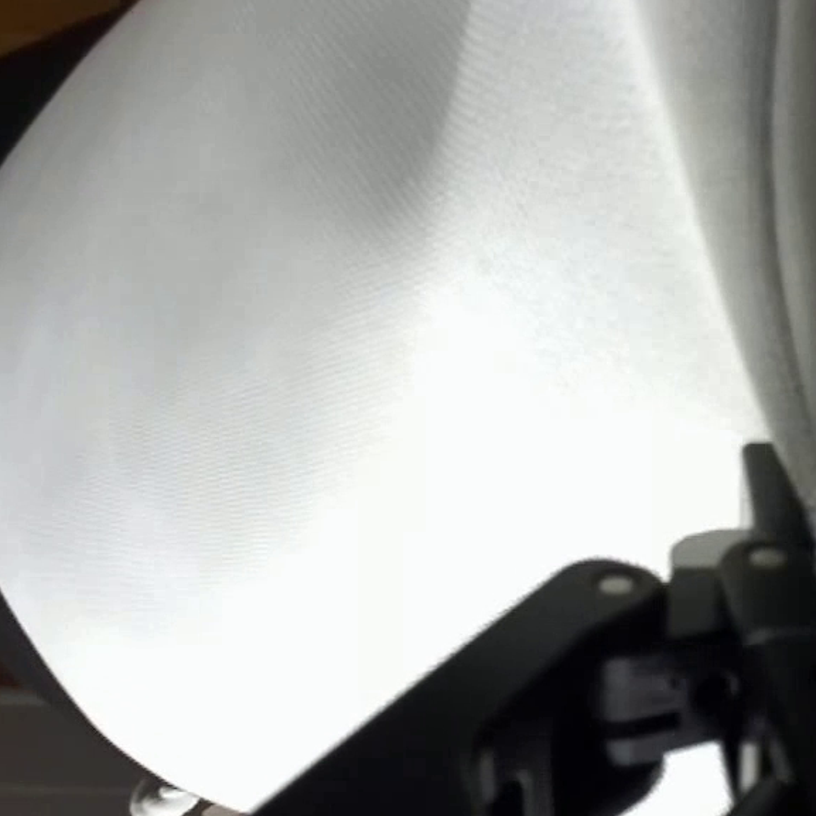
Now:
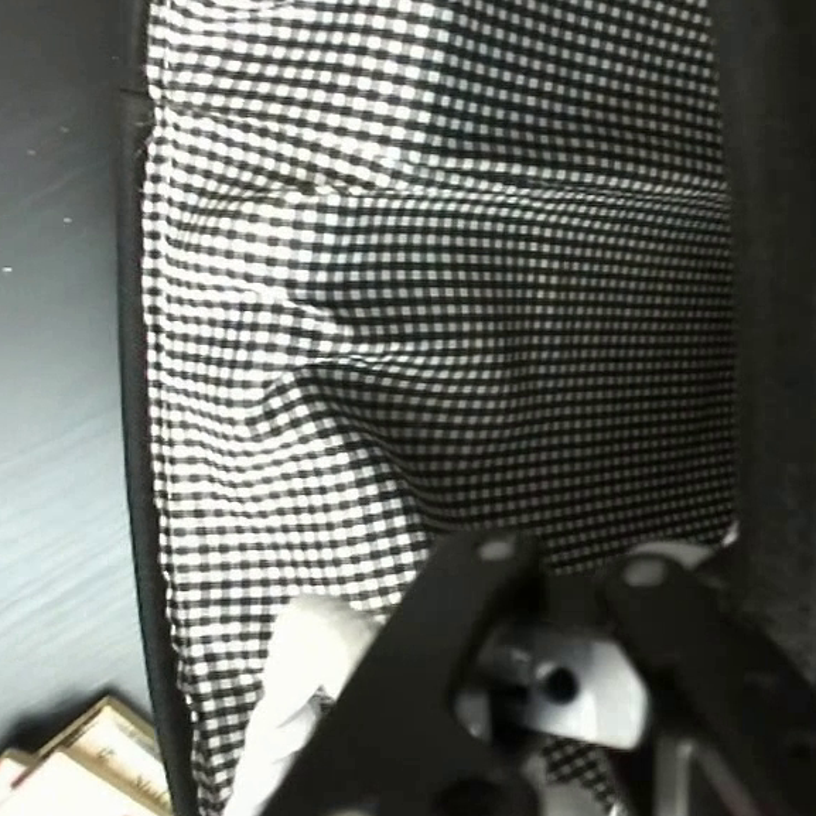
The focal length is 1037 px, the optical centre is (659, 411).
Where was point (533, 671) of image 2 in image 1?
on the gripper
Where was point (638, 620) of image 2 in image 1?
on the gripper
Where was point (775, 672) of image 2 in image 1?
on the gripper
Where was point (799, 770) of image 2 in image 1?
on the gripper
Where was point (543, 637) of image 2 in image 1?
on the gripper
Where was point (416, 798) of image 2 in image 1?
on the gripper
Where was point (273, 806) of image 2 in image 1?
on the gripper
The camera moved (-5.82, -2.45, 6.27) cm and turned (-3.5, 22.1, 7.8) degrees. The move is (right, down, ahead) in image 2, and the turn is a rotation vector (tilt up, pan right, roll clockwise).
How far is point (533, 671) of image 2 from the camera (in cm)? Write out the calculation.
In image 1: it moves with the camera, so can't triangulate
Depth by eye ≈ 10.5 cm
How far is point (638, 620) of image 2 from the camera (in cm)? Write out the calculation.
In image 1: it moves with the camera, so can't triangulate
Depth by eye ≈ 11.4 cm
